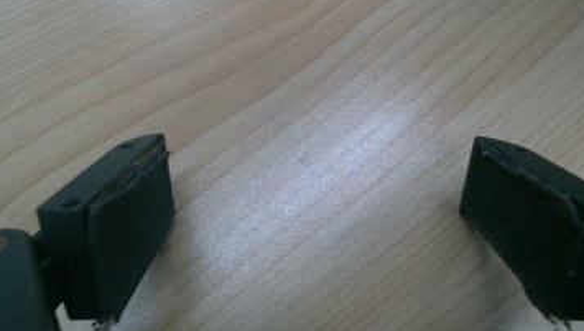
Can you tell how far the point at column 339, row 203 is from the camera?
10.4 centimetres
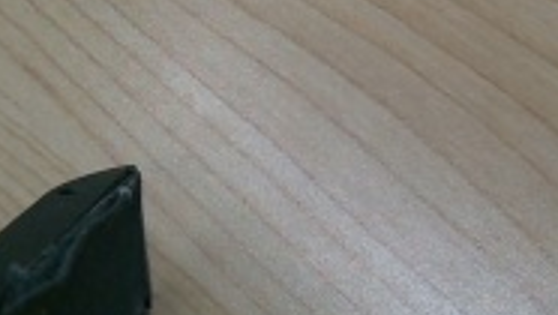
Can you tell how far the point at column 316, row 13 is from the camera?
12.9 centimetres
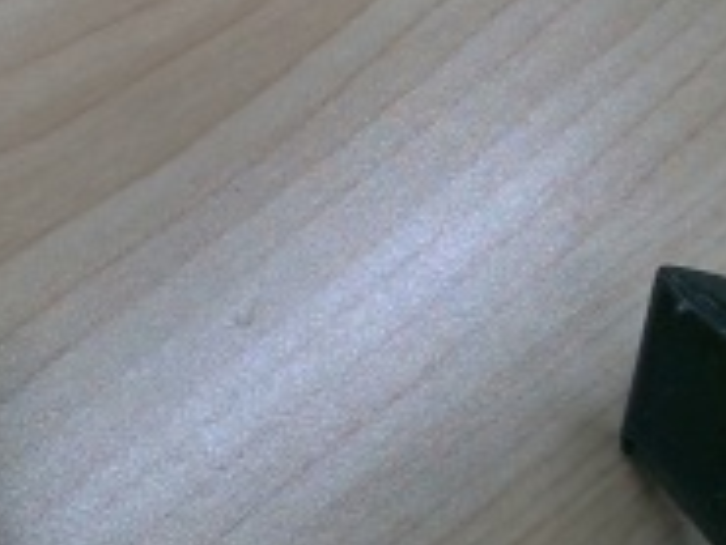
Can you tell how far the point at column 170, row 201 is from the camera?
11.4 centimetres
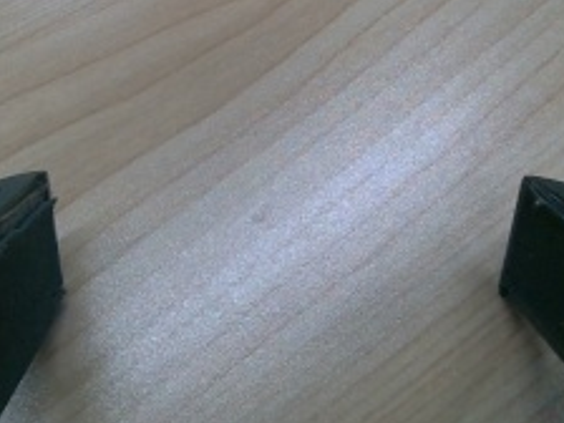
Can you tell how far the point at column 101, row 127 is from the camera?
11.4 centimetres
